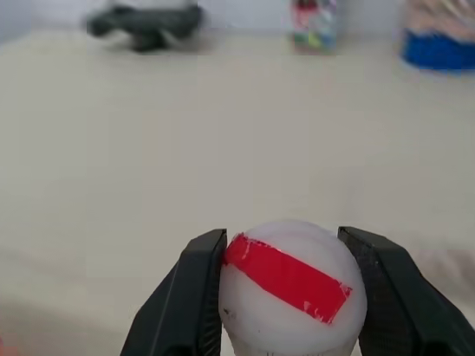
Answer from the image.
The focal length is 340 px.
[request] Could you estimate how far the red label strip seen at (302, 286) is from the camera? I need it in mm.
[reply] 71 millimetres
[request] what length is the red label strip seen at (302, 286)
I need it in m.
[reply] 0.028 metres
